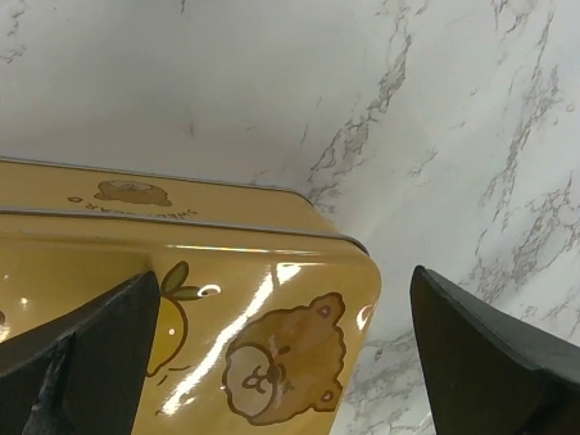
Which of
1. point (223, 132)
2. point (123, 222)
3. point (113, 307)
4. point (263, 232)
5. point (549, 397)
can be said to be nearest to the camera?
point (549, 397)

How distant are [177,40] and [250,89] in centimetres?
3.4

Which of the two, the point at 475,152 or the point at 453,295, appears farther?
the point at 475,152

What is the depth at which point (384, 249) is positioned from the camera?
26.6 centimetres

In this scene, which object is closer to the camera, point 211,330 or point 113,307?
point 113,307

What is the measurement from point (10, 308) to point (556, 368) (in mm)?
132

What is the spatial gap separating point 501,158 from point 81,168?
0.211 m

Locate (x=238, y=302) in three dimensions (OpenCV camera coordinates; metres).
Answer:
(-0.017, 0.028, 0.166)

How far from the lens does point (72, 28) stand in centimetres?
16.7

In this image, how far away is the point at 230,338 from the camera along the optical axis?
0.172 m

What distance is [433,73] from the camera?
9.14 inches

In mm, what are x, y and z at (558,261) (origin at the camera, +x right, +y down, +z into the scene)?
(179, 29, 333)

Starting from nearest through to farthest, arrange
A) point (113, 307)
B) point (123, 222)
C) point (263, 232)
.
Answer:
point (113, 307)
point (123, 222)
point (263, 232)

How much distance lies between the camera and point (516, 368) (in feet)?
0.265

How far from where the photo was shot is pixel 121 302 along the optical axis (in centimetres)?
11.9

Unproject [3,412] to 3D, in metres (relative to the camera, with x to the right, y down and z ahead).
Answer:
(-0.040, 0.027, 0.069)

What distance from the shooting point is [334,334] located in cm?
19.0

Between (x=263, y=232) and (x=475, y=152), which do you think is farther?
(x=475, y=152)

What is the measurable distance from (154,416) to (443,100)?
18.6 centimetres

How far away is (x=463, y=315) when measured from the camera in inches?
4.15

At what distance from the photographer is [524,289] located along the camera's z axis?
33.1cm

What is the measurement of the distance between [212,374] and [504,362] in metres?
0.115

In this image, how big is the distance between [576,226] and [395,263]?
14.0 cm
